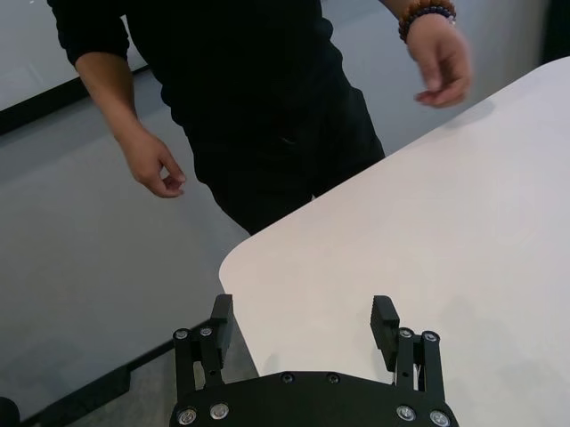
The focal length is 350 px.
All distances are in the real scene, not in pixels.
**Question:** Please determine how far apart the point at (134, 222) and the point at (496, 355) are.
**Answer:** ~47.9 in

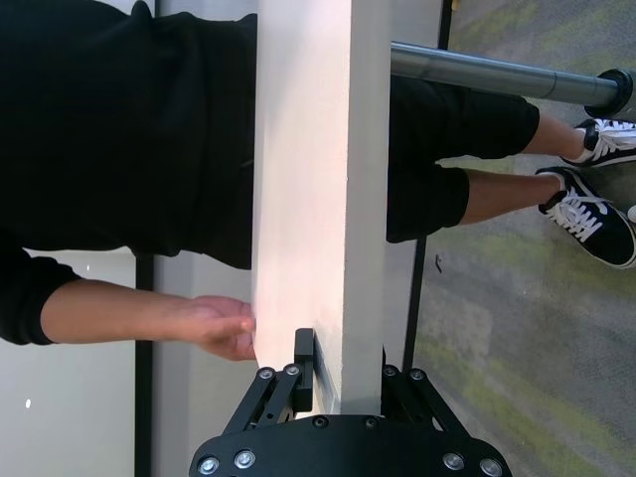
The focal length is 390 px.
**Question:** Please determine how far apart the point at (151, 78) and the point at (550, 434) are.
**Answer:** ~45.1 in

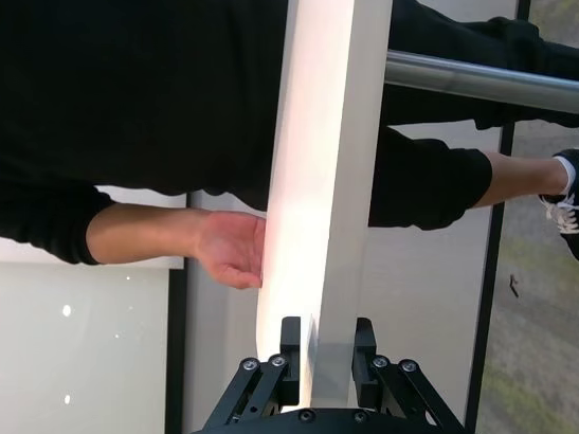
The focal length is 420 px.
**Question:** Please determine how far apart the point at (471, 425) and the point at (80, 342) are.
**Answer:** ~52.3 in

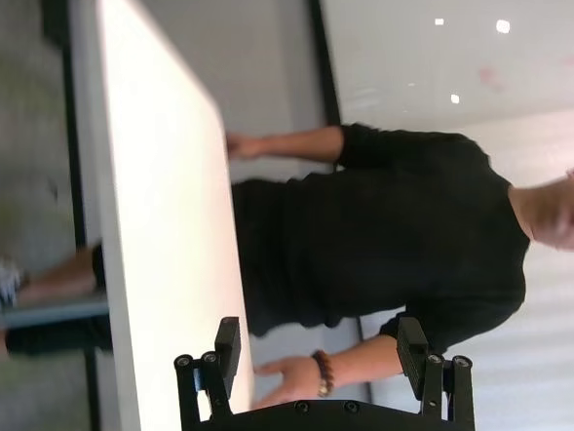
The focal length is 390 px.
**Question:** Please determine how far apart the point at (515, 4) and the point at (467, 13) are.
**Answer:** ~6.3 in

